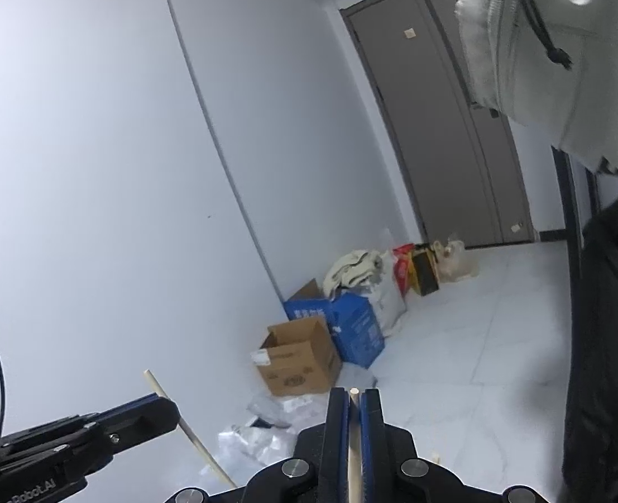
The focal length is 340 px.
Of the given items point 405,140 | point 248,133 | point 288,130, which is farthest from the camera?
point 405,140

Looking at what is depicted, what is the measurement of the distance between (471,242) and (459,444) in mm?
1803

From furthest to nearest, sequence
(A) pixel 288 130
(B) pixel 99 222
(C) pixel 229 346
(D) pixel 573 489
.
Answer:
(A) pixel 288 130, (C) pixel 229 346, (B) pixel 99 222, (D) pixel 573 489

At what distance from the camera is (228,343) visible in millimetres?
1211

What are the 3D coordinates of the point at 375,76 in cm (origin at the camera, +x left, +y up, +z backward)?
(-43.4, 129.4, -225.0)

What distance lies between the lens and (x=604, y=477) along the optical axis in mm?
227

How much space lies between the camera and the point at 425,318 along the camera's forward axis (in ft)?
5.324

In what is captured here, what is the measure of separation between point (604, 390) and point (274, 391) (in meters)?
1.154

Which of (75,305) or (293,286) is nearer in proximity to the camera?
(75,305)

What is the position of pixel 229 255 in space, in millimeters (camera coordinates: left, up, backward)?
(304, -10, -1296)

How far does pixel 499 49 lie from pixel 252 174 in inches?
53.11

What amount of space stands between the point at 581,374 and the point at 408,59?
7.632 ft

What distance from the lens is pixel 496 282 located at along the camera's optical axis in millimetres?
1681

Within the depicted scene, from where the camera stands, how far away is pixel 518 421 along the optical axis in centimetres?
79.5

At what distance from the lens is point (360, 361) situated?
4.457 ft

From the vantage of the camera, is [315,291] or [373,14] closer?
[315,291]

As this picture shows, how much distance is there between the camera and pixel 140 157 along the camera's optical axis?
106.4cm

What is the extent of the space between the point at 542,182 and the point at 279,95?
168.9cm

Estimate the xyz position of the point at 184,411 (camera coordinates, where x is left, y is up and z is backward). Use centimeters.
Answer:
(43.9, -51.5, -101.6)

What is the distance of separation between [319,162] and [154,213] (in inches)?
39.35

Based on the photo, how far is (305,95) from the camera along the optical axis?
1821mm

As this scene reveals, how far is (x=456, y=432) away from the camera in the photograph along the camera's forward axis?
0.874 metres

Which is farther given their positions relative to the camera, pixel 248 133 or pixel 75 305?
pixel 248 133
